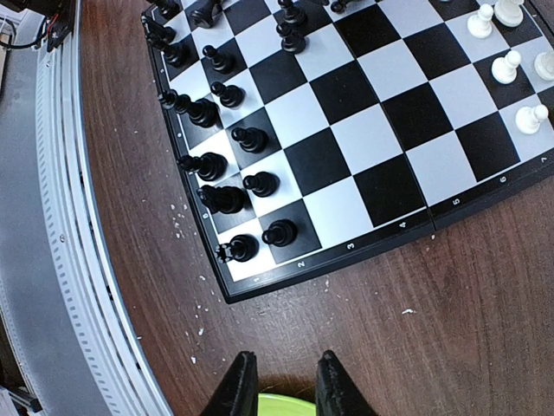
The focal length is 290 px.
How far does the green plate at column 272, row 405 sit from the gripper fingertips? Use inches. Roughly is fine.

The green plate is 5 inches away.

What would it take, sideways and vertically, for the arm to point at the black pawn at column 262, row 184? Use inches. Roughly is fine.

The move is 1 inch left and 1 inch up.

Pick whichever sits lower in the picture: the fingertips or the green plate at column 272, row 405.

In the picture, the green plate at column 272, row 405 appears lower than the fingertips.

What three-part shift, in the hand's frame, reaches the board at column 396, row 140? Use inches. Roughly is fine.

It's 2 inches right, 2 inches up and 4 inches forward.

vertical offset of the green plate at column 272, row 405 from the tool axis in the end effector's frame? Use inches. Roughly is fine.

The TCP, moving up or down in the gripper's own frame to center on the green plate at column 272, row 405, needs to go 5 inches down.

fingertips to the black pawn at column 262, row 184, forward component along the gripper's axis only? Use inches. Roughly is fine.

Something like 4 inches.

